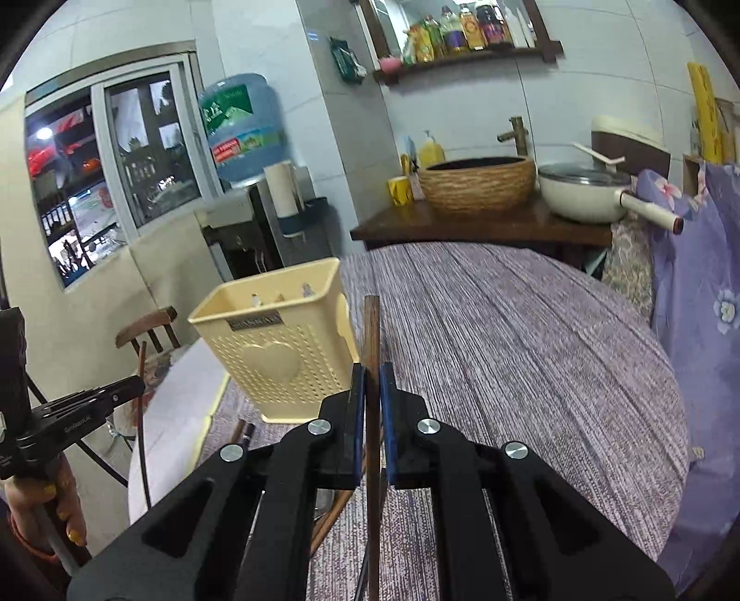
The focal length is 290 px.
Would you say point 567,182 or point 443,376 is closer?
point 443,376

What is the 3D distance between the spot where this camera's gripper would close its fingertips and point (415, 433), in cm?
5.4

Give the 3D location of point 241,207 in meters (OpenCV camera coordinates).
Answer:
(-0.404, -0.286, 0.796)

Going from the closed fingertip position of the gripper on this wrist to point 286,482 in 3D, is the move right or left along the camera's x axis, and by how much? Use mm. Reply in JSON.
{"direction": "left", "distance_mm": 21}

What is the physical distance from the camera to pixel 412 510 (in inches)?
7.16

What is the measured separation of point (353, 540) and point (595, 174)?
0.826 meters

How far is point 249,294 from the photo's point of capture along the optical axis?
0.283 metres

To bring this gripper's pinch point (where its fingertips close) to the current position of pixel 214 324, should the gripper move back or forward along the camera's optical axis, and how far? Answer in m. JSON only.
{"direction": "forward", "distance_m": 0.093}

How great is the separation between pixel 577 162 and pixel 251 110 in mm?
1168

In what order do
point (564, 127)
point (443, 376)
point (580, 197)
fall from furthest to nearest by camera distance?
point (564, 127), point (580, 197), point (443, 376)

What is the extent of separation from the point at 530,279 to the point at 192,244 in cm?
108.5

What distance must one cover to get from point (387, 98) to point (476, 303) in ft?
3.490

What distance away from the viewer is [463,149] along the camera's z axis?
98.5 cm

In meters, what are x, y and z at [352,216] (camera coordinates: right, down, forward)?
(-0.062, -0.289, 0.968)

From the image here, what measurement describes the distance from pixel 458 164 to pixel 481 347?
83.2cm

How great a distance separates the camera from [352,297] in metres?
0.512

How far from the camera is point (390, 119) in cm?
105.8

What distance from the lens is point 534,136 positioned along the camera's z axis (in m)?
0.803

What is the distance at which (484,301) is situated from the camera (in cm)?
40.3

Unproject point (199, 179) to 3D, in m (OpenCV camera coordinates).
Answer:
(-0.690, -0.482, 0.928)

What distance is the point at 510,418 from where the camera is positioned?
0.232 metres

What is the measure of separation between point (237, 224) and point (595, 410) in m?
1.008

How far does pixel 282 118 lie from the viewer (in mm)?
860

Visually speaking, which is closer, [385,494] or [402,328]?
[385,494]

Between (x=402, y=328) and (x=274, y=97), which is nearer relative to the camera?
(x=402, y=328)

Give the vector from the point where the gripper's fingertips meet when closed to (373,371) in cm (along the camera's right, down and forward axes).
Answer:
(0.0, -0.4, -0.6)

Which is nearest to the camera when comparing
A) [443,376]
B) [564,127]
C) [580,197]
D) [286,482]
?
[286,482]
